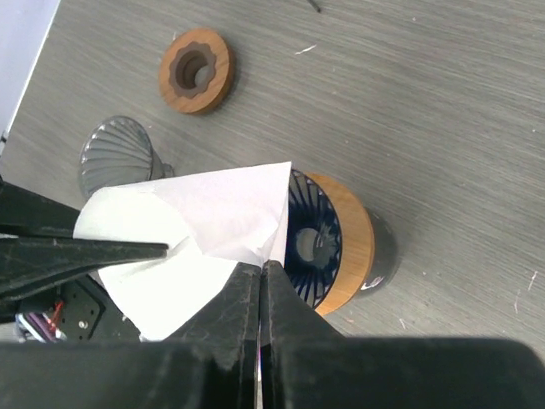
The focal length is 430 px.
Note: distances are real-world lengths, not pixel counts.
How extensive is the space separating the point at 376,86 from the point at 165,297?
32.1 centimetres

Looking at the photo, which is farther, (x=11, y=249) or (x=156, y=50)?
(x=156, y=50)

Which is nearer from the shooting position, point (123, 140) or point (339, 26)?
point (339, 26)

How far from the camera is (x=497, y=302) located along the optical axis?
0.37 metres

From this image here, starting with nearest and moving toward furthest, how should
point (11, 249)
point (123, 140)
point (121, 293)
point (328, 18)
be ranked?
point (11, 249) → point (121, 293) → point (328, 18) → point (123, 140)

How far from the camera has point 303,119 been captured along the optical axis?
1.522 ft

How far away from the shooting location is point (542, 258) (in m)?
0.36

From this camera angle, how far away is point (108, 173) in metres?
0.50

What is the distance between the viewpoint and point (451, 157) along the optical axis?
1.295 feet

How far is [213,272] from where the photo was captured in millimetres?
174

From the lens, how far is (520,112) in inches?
14.69

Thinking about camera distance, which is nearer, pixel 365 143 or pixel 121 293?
pixel 121 293

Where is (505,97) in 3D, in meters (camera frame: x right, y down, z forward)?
(0.204, -0.094, 0.379)

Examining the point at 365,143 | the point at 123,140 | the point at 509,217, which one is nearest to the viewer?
the point at 509,217

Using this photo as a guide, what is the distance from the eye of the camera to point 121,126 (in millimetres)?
477

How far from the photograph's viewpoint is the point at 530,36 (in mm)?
375

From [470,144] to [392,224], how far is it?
0.326ft

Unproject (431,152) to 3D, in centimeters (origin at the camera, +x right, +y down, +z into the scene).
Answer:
(14.8, -4.8, 40.3)

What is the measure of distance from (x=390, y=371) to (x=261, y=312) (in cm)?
6.7

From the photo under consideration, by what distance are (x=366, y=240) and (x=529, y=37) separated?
0.25 metres

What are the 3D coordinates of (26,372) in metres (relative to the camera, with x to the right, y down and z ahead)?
(-0.019, 0.013, 0.032)

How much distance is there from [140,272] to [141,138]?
0.969 ft

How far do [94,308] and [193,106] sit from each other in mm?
294
